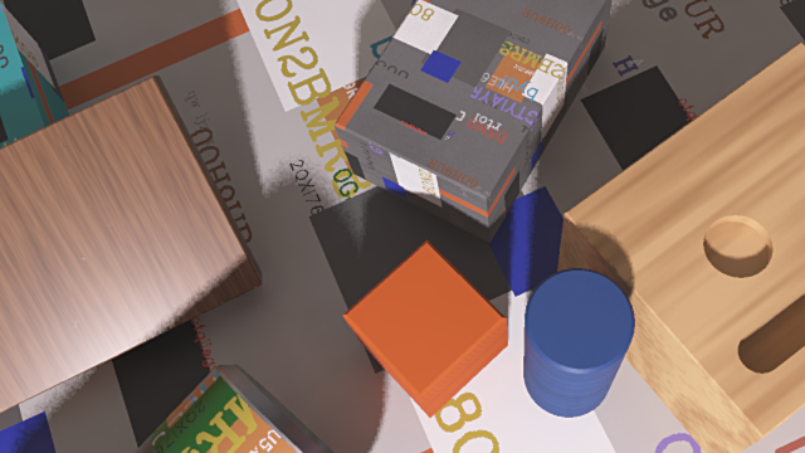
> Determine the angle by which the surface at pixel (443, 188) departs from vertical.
0°.
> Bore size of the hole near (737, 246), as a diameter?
1.9 cm.
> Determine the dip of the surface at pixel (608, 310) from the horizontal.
0°.
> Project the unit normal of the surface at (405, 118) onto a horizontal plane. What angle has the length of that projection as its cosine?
90°.
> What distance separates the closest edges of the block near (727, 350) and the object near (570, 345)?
0.5 cm.
